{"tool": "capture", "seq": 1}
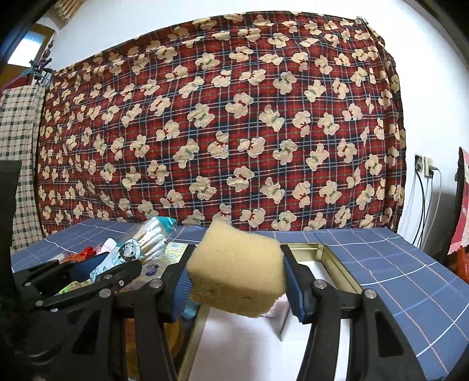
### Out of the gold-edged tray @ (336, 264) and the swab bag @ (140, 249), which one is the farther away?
the gold-edged tray

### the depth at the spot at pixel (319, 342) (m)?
0.042 m

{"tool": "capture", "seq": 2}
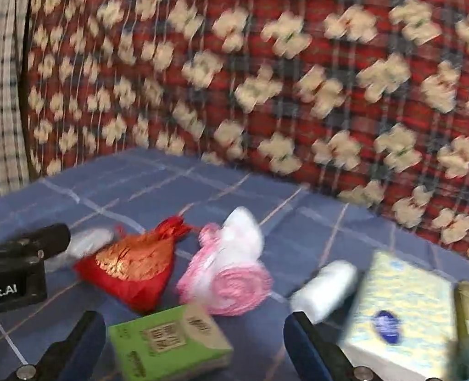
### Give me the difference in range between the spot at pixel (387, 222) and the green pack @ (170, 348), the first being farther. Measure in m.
0.272 m

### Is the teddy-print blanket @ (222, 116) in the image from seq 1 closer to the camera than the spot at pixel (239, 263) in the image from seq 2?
no

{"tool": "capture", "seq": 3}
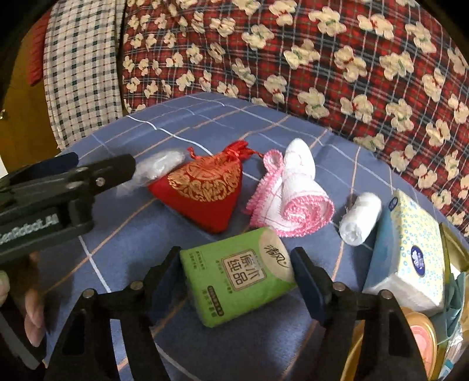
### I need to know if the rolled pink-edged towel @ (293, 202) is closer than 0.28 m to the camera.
yes

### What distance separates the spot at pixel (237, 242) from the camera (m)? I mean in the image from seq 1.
0.106 m

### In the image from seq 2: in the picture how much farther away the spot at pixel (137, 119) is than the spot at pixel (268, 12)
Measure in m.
0.229 m

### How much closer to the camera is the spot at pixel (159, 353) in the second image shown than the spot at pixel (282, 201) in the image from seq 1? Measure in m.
0.381 m

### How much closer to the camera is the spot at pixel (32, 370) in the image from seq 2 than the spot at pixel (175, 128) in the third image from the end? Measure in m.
0.407 m

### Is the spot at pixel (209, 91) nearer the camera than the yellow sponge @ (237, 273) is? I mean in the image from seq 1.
no

